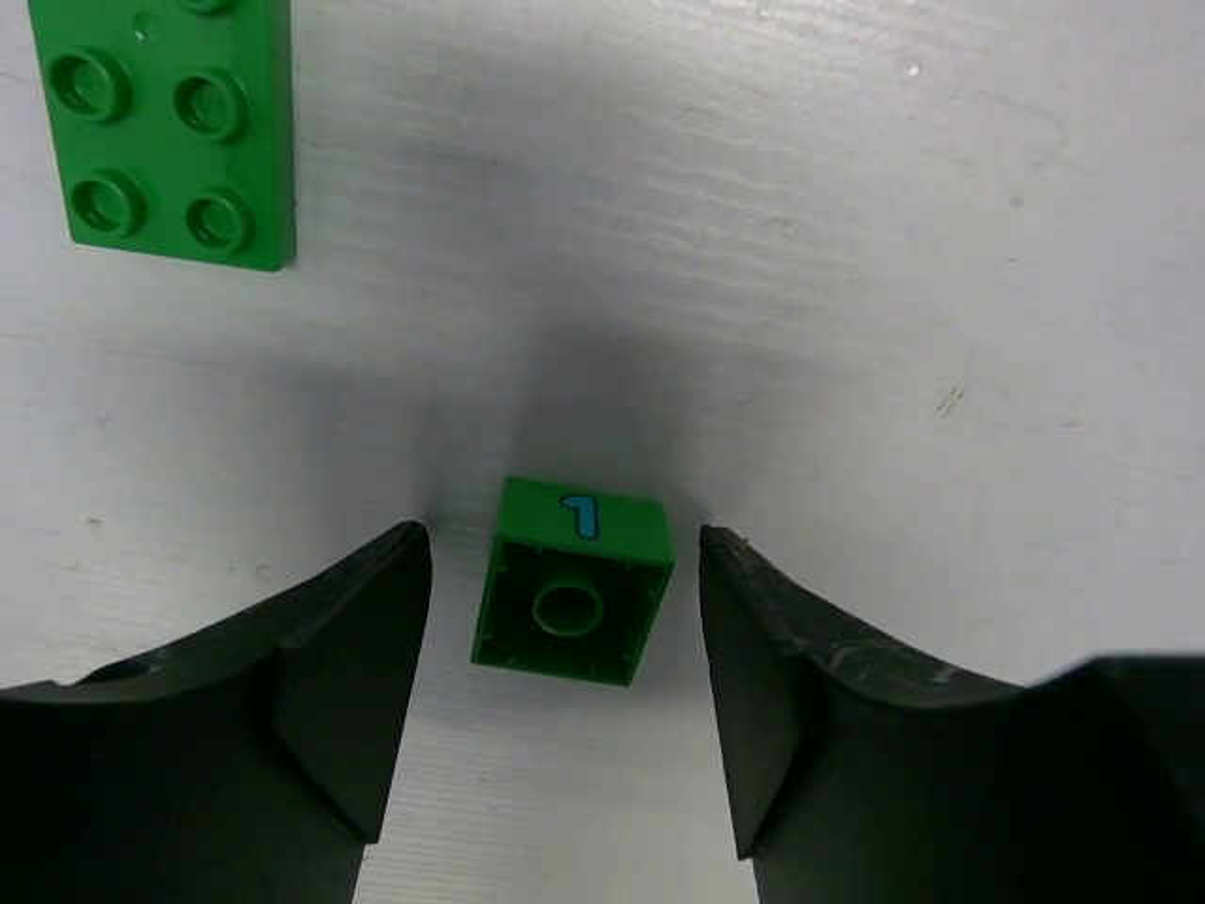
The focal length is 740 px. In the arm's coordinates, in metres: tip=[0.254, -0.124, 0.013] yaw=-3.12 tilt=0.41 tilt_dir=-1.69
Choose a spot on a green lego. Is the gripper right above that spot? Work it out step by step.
Green lego: at (170, 93)
Where the gripper would land: (561, 542)
Offset right in the image ≈ -0.054 m
Offset up in the image ≈ 0.082 m
Image right, in the arm's axes = (cos(yaw), sin(yaw)) = (cos(-3.12), sin(-3.12)) = (-1.000, -0.022)
Image up, in the arm's axes = (-sin(yaw), cos(yaw)) = (0.022, -1.000)
Move = offset right × image right + offset up × image up = -0.054 × (-1.000, -0.022) + 0.082 × (0.022, -1.000) = (0.056, -0.081) m
Target = tip + move = (0.254, -0.124) + (0.056, -0.081) = (0.310, -0.205) m
Length of the move = √(0.056² + (-0.081)²) = 0.098 m
Lined up (within 0.02 m)? 0.098 ≥ 0.02, so no
